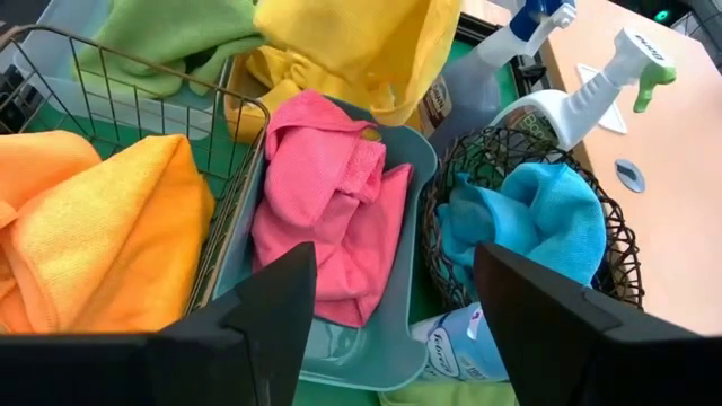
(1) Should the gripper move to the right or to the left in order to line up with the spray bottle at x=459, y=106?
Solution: right
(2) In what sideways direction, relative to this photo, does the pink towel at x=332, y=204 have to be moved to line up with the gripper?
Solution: right
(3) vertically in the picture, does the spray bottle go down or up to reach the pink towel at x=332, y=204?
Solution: down
